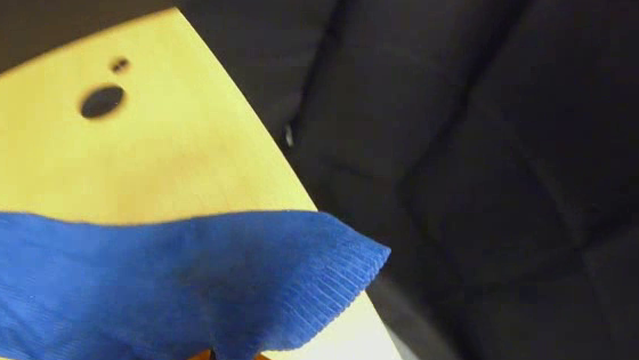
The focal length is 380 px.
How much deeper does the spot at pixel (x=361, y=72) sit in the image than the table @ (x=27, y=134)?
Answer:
Around 30.4 centimetres deeper.
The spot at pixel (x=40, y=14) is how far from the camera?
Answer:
27.8 centimetres.
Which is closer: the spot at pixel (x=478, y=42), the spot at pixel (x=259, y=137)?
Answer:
The spot at pixel (x=259, y=137) is nearer the lens.
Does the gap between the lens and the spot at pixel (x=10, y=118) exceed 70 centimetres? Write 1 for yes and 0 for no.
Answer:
0
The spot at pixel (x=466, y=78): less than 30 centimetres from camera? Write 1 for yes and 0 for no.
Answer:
0
